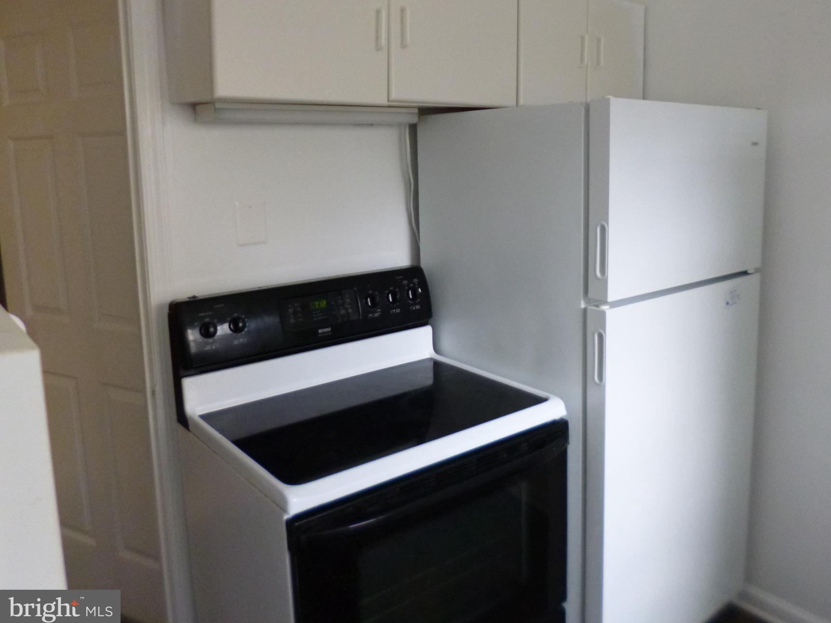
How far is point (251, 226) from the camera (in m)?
1.758
